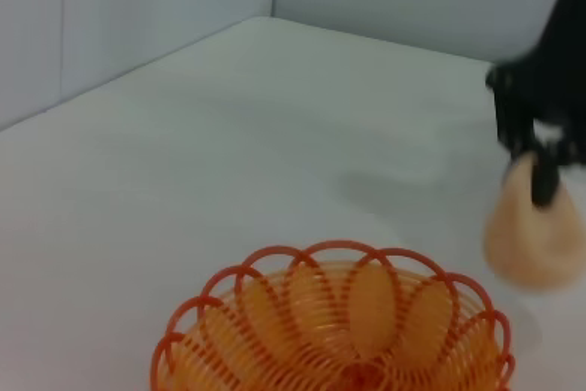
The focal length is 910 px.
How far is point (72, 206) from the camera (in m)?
0.556
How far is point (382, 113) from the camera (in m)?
0.774
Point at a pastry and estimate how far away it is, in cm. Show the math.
Location: (541, 235)
Edges: (498, 276), (569, 194)
Apparent span = √((569 − 498)² + (276 − 194)²) = 108 px
Actual span ≈ 5.9 cm
Distance = focal length × actual span ÷ apparent span = 910 × 5.9 ÷ 108 = 49.7 cm
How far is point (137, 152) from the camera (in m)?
0.640
